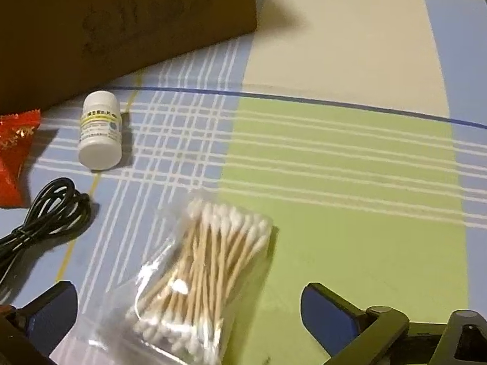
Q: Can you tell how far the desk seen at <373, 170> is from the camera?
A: 21.2 centimeters
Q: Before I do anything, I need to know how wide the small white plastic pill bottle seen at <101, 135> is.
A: 2.6 centimeters
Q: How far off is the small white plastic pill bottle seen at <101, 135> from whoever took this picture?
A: 22.6 centimeters
